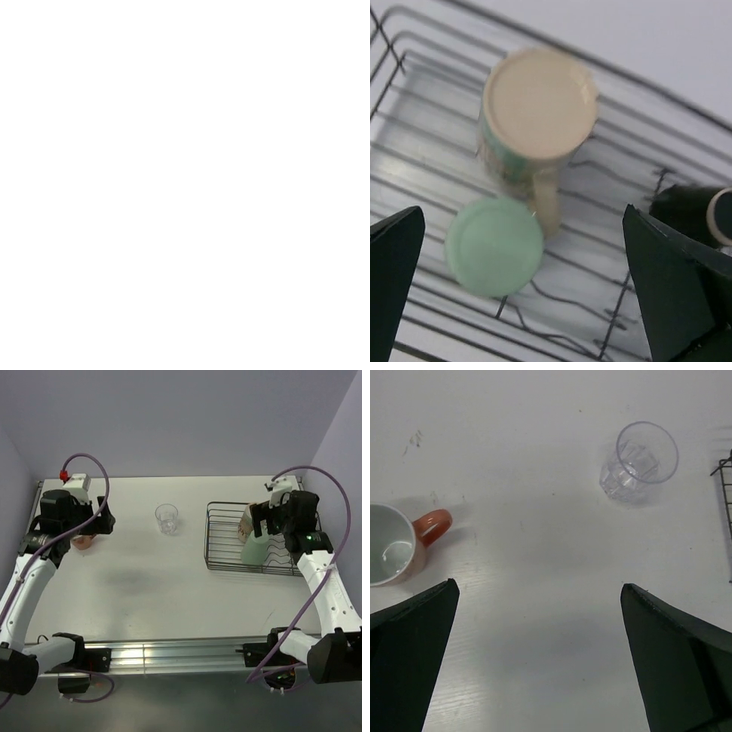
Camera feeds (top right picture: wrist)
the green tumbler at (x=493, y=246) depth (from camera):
8.3 in
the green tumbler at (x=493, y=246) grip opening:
2.4 in
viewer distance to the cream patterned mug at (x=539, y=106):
8.7 in
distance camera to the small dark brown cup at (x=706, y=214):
11.6 in
